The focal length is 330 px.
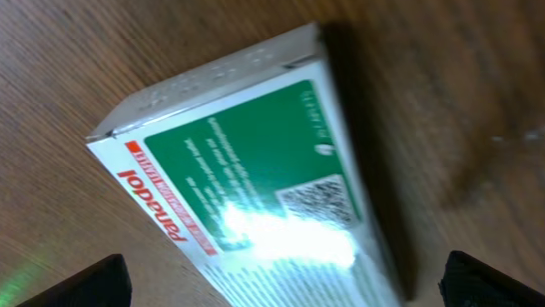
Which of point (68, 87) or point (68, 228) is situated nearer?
point (68, 87)

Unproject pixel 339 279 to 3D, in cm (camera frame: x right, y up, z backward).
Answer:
(1.7, -3.2, -8.1)

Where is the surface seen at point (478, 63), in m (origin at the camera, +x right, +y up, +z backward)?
(0.049, 0.022, -0.075)

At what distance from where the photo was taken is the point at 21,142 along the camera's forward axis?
0.353ft

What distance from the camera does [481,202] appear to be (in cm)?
9.7

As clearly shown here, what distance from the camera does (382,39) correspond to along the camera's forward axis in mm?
74

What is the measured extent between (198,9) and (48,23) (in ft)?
0.13

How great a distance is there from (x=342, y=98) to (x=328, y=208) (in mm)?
31

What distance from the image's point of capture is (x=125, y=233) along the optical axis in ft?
0.42

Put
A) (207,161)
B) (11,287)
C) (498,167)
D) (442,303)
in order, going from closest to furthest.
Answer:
(207,161) → (498,167) → (442,303) → (11,287)

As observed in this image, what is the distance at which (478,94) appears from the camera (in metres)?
0.08

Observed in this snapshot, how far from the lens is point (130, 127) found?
64mm

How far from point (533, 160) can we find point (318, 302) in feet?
0.24

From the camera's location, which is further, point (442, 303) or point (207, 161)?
point (442, 303)

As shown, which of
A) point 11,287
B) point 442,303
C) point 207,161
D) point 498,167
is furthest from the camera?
point 11,287

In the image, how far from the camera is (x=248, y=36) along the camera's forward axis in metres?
0.08

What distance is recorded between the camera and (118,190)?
11.4 cm

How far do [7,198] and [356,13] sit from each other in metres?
0.14

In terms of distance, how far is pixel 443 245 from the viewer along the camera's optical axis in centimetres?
10.9

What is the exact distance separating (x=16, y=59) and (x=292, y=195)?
84 millimetres

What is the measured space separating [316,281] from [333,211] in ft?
0.08

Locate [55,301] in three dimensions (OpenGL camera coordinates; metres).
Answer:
(-0.045, -0.031, -0.068)
